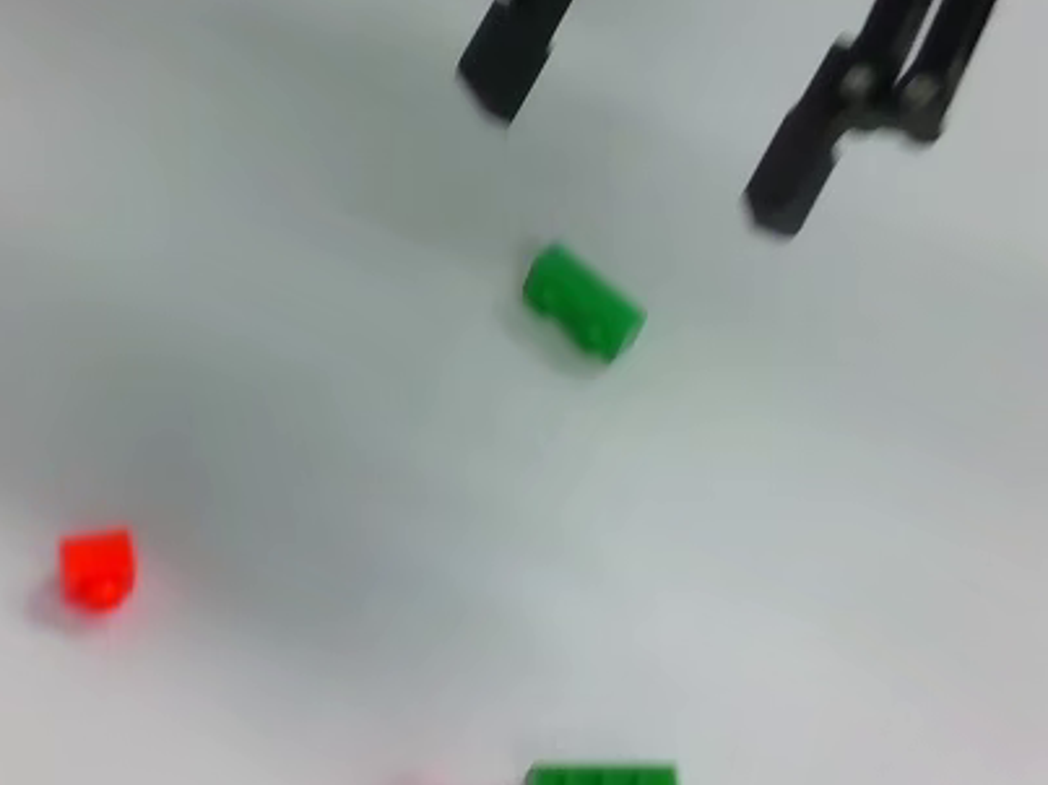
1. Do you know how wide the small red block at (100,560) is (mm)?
About 15mm, judging by the image.
